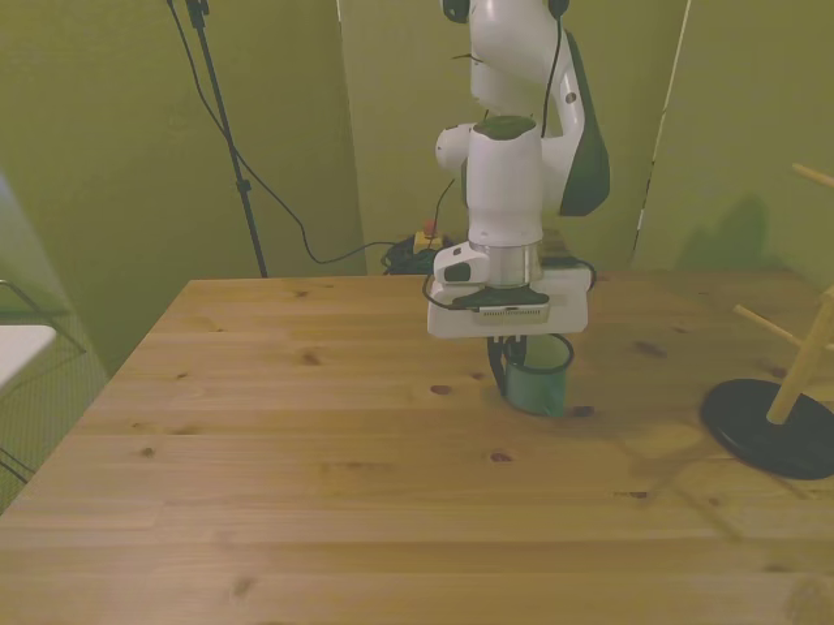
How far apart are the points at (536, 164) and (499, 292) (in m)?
0.15
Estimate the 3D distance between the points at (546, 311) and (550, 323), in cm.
1.7
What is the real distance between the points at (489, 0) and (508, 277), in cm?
37.9
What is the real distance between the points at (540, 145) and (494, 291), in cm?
16.9
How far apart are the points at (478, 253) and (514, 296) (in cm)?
7.6
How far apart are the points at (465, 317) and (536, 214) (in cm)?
15.1
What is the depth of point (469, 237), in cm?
59.7
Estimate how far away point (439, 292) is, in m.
0.61
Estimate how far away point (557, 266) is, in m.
0.61
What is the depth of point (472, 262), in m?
0.58
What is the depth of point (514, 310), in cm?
62.4
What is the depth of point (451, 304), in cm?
63.0
